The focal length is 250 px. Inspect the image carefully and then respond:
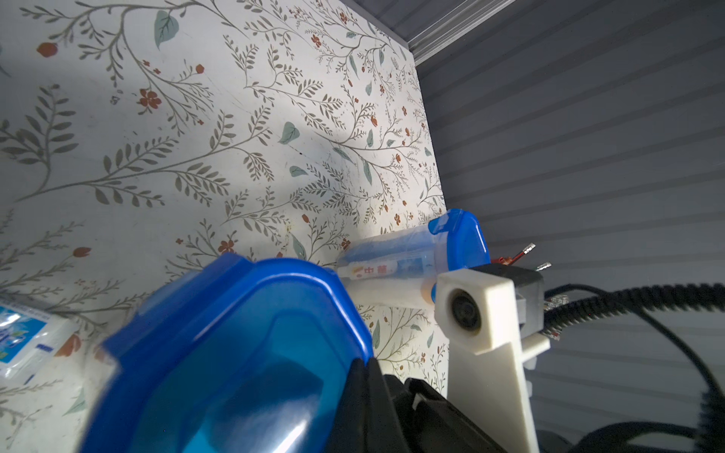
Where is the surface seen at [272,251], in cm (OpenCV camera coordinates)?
(-8.3, 2.2, 23.8)

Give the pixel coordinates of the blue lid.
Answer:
(235, 345)

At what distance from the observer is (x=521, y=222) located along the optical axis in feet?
1.76

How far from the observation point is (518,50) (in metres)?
0.50

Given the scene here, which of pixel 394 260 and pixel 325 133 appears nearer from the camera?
pixel 394 260

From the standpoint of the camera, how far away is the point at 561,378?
0.54 metres

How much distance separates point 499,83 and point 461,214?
454 millimetres

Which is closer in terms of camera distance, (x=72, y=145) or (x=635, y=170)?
(x=72, y=145)

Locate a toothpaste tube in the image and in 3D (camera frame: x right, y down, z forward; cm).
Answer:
(370, 270), at (1.0, 4.3, 26.3)

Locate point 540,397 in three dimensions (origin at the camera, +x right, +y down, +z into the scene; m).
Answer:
(0.402, 0.358, 0.567)

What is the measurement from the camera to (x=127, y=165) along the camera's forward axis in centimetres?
16.8

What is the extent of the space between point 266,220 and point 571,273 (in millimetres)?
574

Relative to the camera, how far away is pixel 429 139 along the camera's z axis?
55.7 centimetres

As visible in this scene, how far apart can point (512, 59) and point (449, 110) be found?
0.14m

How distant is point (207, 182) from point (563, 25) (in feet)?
2.05

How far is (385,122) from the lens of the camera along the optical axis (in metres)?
0.43

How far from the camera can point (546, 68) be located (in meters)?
0.47

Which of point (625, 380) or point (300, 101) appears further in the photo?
point (625, 380)

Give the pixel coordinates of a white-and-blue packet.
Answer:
(19, 337)

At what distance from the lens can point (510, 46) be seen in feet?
1.65
